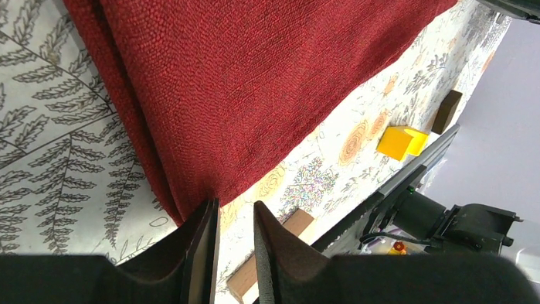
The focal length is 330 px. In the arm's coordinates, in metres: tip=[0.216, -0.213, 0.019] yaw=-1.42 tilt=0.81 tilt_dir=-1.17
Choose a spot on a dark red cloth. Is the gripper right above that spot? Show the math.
Dark red cloth: at (232, 53)
Spot straight below the gripper: (225, 198)
Gap right in the picture ~ 0.003 m
Gap up in the picture ~ 0.066 m
Picture right, in the arm's axes = (cos(yaw), sin(yaw)) = (cos(-1.42), sin(-1.42)) = (0.150, -0.989)
Picture up, in the arm's axes = (-sin(yaw), cos(yaw)) = (0.989, 0.150)
Move = gap right * picture right + gap up * picture up = 0.003 * (0.150, -0.989) + 0.066 * (0.989, 0.150) = (0.066, 0.007) m
New position = tip + move = (0.216, -0.213) + (0.066, 0.007) = (0.282, -0.206) m
Length of the move = sqrt(0.066**2 + 0.007**2) = 0.066 m
Lined up (within 0.02 m)? 0.066 >= 0.02, so no
